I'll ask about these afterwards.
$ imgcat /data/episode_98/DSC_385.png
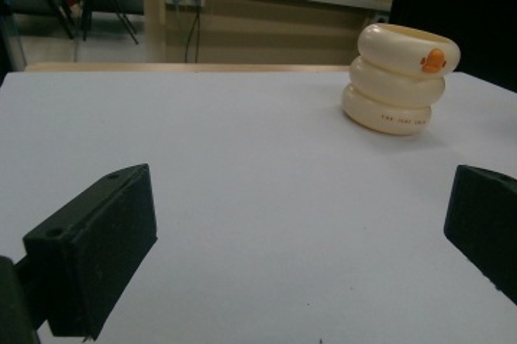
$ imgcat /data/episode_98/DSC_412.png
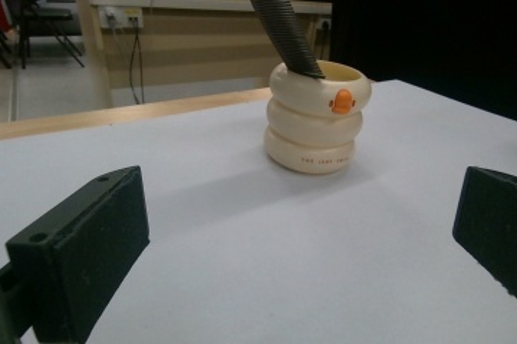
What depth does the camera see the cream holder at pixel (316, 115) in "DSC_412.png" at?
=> 29.2 centimetres
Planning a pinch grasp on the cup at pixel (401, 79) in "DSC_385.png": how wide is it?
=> 9.8 centimetres
